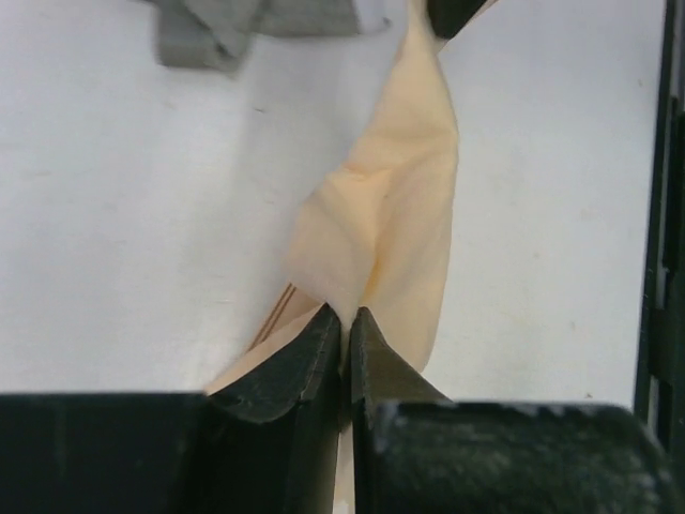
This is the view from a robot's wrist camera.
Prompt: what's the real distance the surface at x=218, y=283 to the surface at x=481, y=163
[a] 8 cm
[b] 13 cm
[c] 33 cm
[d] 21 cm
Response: d

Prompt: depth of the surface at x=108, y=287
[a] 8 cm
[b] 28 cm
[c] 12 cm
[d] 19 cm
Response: b

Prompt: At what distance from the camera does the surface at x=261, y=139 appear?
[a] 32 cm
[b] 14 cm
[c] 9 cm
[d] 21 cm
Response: a

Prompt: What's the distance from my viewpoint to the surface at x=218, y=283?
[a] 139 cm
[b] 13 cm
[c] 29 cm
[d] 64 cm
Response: c

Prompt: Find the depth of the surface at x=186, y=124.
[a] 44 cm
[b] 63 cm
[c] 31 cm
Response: c

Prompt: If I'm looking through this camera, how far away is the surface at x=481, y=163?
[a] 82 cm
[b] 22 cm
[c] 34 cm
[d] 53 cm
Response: c

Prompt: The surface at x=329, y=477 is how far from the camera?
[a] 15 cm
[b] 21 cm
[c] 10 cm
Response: c

